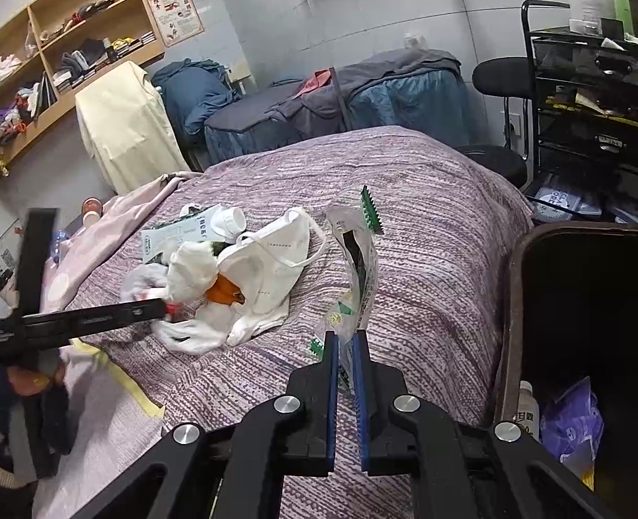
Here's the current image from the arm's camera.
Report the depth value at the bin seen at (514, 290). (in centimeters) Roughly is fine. around 23 cm
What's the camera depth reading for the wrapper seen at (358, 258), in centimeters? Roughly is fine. around 13 cm
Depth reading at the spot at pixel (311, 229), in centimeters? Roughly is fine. around 30 cm
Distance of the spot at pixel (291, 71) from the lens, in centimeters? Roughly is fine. around 210 cm
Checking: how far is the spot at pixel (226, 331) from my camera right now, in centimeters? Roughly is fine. around 27 cm
